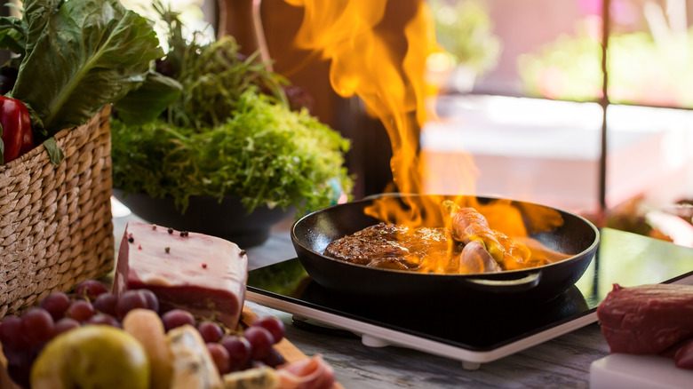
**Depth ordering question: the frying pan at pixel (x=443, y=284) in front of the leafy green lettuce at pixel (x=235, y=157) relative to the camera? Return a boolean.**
true

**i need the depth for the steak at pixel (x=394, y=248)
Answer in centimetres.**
114.1 cm

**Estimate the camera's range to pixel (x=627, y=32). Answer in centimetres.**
180.1 cm

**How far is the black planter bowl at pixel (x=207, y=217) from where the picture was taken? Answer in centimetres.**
138.8 cm

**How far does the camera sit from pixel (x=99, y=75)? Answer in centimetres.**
117.9 cm

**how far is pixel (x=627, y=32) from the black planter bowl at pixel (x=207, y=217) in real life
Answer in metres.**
0.801 m

